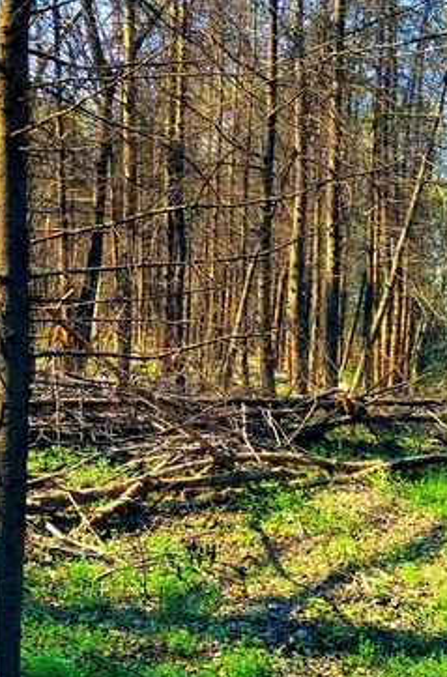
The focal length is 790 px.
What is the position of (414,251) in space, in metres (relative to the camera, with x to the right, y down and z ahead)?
(4.31, -1.99, 18.24)

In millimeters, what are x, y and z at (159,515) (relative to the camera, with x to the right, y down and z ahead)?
(-607, 1664, 7581)

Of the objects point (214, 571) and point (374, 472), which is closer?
point (214, 571)

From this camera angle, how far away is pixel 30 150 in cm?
340

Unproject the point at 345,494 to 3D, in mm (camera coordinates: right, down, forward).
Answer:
(1256, 1617, 8486)

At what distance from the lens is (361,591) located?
6638 mm

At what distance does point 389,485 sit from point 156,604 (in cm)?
383

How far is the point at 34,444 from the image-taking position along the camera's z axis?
866 cm

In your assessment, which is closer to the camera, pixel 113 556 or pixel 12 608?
pixel 12 608

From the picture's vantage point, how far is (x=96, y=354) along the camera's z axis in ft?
11.8

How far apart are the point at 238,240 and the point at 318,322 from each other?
5.00 meters

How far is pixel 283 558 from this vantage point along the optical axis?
708 centimetres

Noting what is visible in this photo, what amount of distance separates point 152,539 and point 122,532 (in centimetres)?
33

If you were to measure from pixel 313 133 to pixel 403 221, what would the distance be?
464cm

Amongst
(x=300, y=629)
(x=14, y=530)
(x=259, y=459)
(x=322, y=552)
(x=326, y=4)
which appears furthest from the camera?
(x=326, y=4)

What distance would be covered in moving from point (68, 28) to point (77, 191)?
7.62m

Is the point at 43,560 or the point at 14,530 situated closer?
the point at 14,530

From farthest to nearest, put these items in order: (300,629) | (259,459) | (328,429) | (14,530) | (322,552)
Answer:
(328,429) > (259,459) > (322,552) > (300,629) > (14,530)

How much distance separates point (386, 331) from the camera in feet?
74.9

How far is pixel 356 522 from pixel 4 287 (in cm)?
524

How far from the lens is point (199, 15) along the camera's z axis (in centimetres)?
1028

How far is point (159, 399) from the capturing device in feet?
29.2

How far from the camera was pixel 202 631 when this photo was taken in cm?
568
